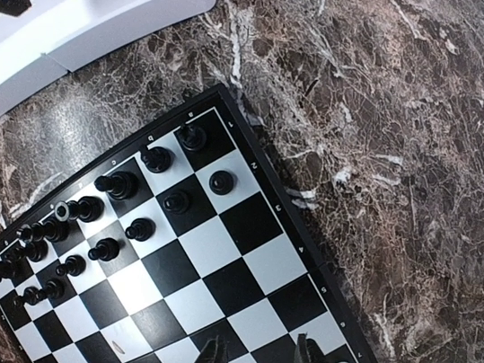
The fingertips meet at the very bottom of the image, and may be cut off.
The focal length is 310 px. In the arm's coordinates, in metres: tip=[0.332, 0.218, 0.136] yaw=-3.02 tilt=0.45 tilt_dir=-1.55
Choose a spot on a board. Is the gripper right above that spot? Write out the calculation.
Board: at (233, 268)
Spot straight below the gripper: (254, 276)
Error right in the image ≈ -0.013 m
Error up in the image ≈ 0.006 m
Image right, in the arm's axes = (cos(yaw), sin(yaw)) = (cos(-3.02), sin(-3.02)) = (-0.993, -0.121)
Image up, in the arm's axes = (-sin(yaw), cos(yaw)) = (0.121, -0.993)
Move = error right × image right + error up × image up = -0.013 × (-0.993, -0.121) + 0.006 × (0.121, -0.993) = (0.014, -0.004) m
Target = tip + move = (0.332, 0.218) + (0.014, -0.004) = (0.346, 0.214) m
Distance to move = √(0.014² + (-0.004)²) = 0.015 m
Lined up (within 0.02 m)? 0.015 < 0.02, so yes
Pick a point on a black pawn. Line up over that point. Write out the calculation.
Black pawn: at (105, 250)
Spot straight below the gripper: (254, 276)
Error right in the image ≈ -0.102 m
Error up in the image ≈ 0.017 m
Image right, in the arm's axes = (cos(yaw), sin(yaw)) = (cos(-3.02), sin(-3.02)) = (-0.993, -0.121)
Image up, in the arm's axes = (-sin(yaw), cos(yaw)) = (0.121, -0.993)
Move = error right × image right + error up × image up = -0.102 × (-0.993, -0.121) + 0.017 × (0.121, -0.993) = (0.103, -0.005) m
Target = tip + move = (0.332, 0.218) + (0.103, -0.005) = (0.435, 0.213) m
Distance to move = √(0.103² + (-0.005)²) = 0.103 m
Lined up already (within 0.02 m)? 0.103 ≥ 0.02, so no
